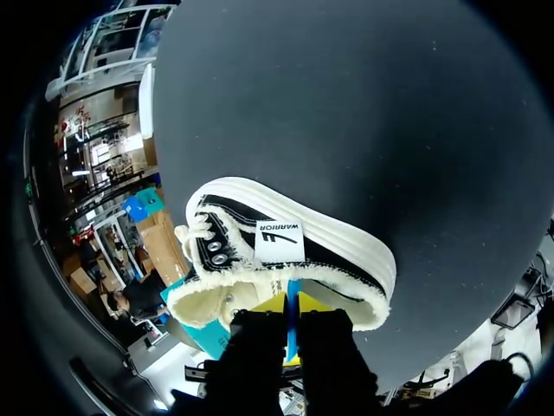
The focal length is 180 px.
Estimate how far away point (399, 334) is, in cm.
15.6
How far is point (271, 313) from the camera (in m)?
0.075
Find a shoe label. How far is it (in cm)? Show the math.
Pixel: (280, 238)
Opposite edges: (255, 241), (303, 241)
Apparent span = 303 - 255 = 48 px
True span ≈ 3.4 cm
Depth = focal length * true span / apparent span = 180 * 3.4 / 48 = 12.8 cm
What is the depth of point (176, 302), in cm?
10.6
